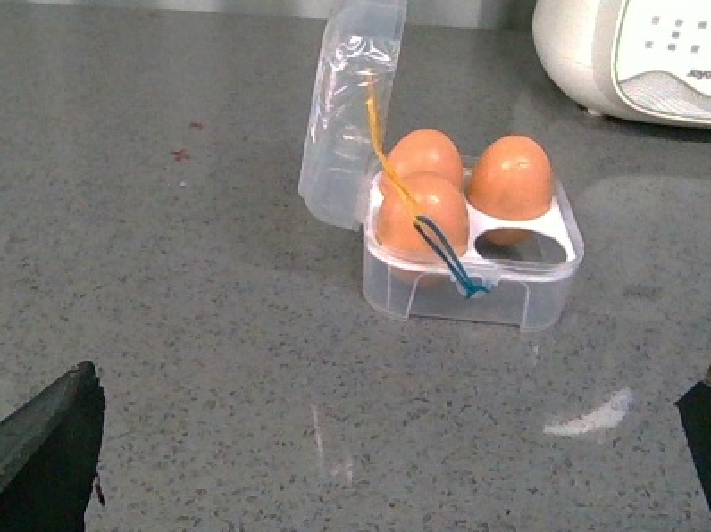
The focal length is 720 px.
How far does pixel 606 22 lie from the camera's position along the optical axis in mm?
485

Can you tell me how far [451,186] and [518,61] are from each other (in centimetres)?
38.9

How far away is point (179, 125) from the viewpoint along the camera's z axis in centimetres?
49.3

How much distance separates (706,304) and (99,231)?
1.033 ft

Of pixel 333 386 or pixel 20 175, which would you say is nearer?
pixel 333 386

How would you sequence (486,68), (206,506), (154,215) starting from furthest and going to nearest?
(486,68) > (154,215) > (206,506)

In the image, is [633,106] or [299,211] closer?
[299,211]

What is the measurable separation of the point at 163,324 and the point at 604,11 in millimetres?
366

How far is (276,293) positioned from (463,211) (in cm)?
9.6

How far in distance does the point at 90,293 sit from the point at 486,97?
14.56 inches

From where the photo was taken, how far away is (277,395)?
28.7cm

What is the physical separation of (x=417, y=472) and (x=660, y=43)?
0.36 metres

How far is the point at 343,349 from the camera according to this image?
0.31m

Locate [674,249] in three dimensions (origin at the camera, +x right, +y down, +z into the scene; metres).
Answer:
(0.178, -0.010, 0.403)

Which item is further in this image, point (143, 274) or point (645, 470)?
point (143, 274)

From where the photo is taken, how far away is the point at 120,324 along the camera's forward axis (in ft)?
1.03

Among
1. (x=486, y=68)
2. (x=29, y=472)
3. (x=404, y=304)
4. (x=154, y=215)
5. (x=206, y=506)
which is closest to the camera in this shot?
(x=29, y=472)

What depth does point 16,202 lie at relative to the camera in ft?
1.29

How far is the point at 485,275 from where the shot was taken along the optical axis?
0.31m

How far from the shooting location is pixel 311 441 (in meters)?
0.27

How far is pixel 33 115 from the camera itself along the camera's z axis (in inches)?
19.35

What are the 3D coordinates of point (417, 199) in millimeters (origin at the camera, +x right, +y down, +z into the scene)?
(27, -29, 313)

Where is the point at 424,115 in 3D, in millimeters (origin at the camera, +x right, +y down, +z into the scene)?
(52, -114, 537)
